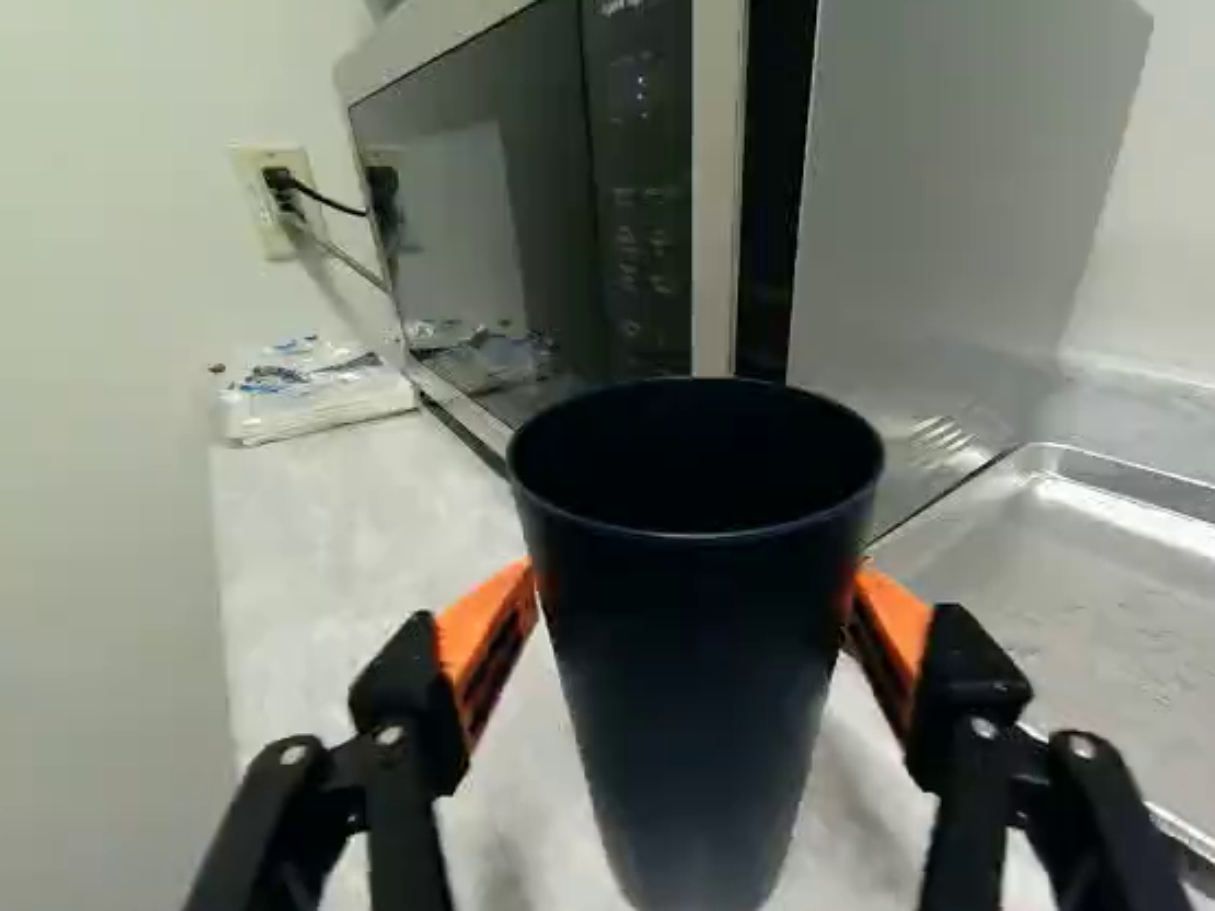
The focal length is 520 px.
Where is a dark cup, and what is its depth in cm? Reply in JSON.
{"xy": [695, 511], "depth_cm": 18.2}
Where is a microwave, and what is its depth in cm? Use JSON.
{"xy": [651, 145], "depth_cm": 18.0}
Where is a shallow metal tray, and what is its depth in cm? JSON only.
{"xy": [1181, 616], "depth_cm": 29.8}
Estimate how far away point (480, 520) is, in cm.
39.7
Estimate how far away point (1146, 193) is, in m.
0.396
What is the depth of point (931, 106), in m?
0.200
